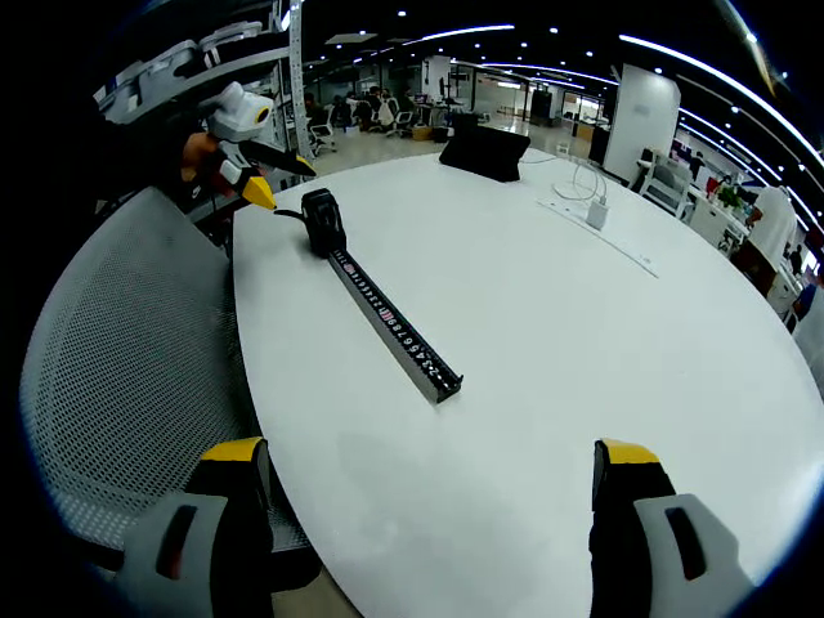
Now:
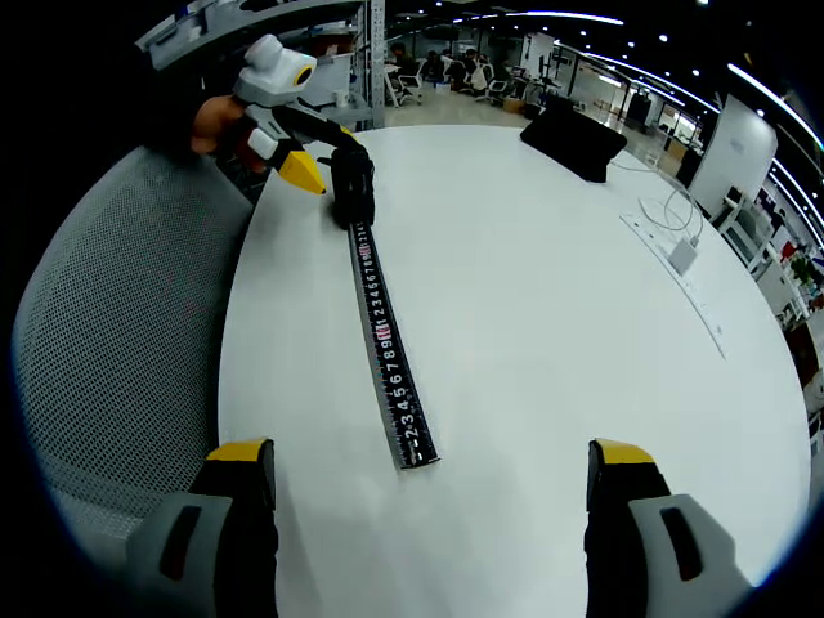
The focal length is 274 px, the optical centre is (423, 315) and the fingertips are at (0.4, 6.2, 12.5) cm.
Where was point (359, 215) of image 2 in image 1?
[335, 245]
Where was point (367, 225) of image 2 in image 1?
[343, 250]
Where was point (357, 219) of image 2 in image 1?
[333, 248]
